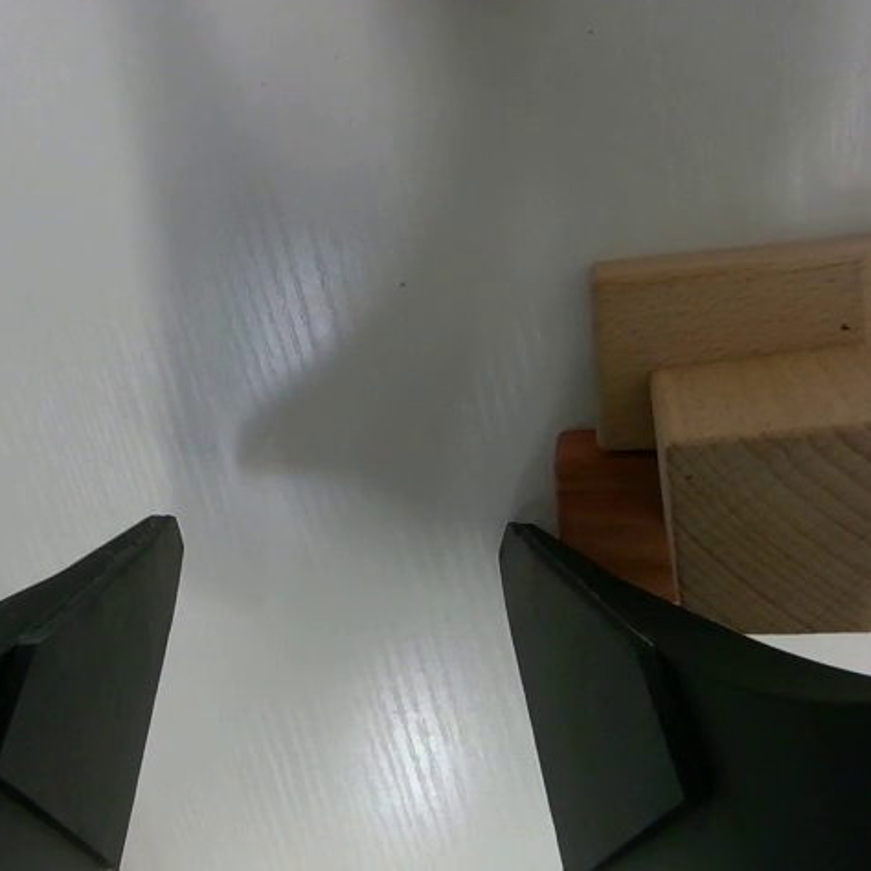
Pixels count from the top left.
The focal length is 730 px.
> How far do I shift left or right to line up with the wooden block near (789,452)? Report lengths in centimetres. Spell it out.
six centimetres to the right
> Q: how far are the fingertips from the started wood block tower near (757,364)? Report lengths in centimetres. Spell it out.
eight centimetres
